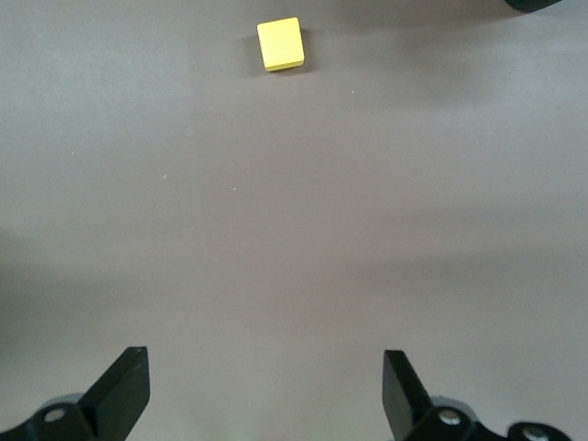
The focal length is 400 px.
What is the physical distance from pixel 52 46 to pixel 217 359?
1.651 ft

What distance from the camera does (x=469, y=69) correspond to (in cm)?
53.1

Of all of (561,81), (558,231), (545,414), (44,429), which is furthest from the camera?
(545,414)

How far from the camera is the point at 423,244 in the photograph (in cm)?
58.9

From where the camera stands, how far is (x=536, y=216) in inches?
22.84

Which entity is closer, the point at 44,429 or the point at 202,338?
the point at 44,429

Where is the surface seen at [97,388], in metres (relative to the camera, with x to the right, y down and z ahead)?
(-0.060, 0.051, 0.122)

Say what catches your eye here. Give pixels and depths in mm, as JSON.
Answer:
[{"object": "yellow block", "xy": [280, 44], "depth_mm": 476}]

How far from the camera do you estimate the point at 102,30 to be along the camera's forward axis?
517 millimetres

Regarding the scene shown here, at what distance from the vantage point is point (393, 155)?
1.830 ft

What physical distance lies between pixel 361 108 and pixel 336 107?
0.112ft

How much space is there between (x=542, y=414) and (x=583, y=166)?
1.348 ft

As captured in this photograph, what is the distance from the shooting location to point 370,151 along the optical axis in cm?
55.6

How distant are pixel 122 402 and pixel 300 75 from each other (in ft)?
1.575

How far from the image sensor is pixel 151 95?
0.537 metres

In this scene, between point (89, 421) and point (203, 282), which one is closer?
point (89, 421)

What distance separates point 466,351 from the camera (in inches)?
24.86

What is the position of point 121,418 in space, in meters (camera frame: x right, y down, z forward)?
(-0.056, 0.064, 0.129)
